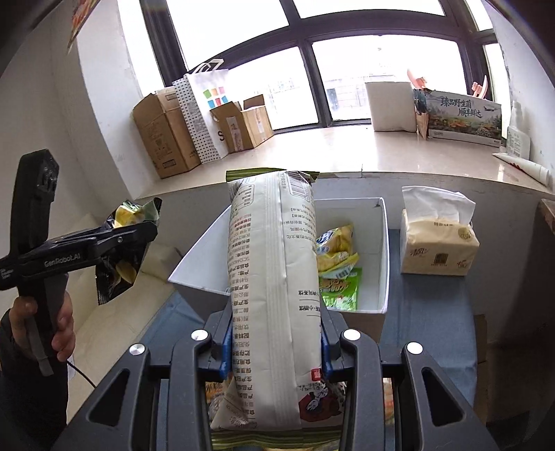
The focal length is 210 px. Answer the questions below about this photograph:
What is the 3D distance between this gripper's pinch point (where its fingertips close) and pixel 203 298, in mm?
172

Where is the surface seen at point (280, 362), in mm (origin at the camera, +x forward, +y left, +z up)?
(70, -3, -45)

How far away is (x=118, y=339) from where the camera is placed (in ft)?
2.184

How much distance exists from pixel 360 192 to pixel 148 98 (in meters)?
0.863

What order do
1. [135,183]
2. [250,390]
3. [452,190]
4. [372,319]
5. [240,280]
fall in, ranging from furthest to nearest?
[135,183] → [452,190] → [372,319] → [240,280] → [250,390]

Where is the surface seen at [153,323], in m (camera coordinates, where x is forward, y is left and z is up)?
(0.376, 0.254, -0.177)

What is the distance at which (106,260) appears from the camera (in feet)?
0.484

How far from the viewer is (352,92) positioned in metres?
0.695

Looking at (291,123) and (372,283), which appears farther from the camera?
(291,123)

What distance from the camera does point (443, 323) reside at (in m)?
0.219

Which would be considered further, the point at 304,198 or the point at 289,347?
the point at 304,198

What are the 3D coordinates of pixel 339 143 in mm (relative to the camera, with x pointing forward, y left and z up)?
(557, -192, 281)

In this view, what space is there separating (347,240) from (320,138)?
49.1cm

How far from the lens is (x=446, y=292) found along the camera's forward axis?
253mm

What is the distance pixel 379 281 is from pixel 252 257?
0.932ft

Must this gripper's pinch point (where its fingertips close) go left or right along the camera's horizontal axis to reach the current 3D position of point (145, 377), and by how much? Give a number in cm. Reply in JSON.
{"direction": "left", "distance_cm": 4.3}

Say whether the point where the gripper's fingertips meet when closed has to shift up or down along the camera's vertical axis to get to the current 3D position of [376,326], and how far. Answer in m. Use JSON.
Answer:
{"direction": "down", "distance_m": 0.047}

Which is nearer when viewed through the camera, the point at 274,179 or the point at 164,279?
the point at 274,179

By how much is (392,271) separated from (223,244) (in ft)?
1.036

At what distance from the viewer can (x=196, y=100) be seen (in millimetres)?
651

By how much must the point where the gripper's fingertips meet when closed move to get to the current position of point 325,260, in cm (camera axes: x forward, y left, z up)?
(18.5, -7.7, 0.7)

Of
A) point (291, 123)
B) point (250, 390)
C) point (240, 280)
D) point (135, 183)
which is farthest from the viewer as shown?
point (291, 123)

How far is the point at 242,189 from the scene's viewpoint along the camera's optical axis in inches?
4.34

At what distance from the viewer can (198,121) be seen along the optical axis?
0.711 m

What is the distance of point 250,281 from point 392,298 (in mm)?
290

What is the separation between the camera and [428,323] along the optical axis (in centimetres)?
23.1

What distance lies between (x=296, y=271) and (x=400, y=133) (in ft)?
2.341
